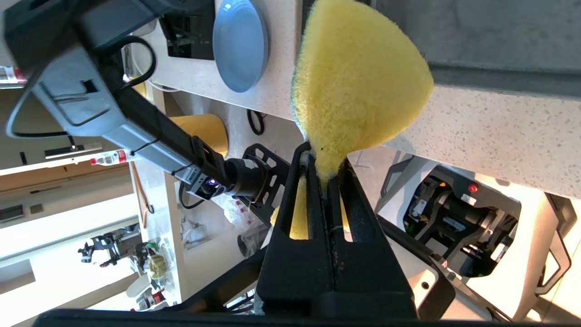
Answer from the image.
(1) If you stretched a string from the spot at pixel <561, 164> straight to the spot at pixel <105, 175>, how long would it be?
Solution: approx. 4178 millimetres
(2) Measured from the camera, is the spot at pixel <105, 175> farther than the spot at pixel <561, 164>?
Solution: yes
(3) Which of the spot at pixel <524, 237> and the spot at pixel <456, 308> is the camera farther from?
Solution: the spot at pixel <524, 237>
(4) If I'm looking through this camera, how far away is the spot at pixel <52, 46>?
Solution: approx. 295 millimetres
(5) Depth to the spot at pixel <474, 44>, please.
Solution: approx. 514 millimetres
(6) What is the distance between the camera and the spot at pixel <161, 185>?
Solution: approx. 1418 millimetres
